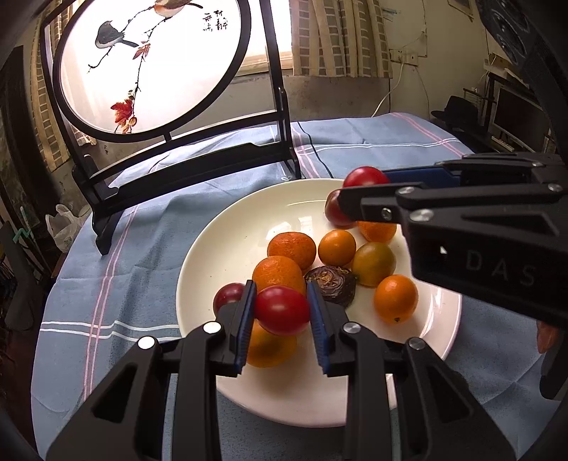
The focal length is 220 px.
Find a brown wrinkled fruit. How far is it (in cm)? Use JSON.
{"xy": [332, 284], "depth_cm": 16.4}
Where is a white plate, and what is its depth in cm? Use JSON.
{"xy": [227, 240], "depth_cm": 23.2}
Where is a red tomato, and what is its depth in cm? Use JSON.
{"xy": [283, 309], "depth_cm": 10.1}
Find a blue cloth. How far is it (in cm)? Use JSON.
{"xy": [107, 284], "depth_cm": 22.2}
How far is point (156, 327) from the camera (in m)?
0.18
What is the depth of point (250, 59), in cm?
72.5
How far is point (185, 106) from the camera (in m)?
0.24
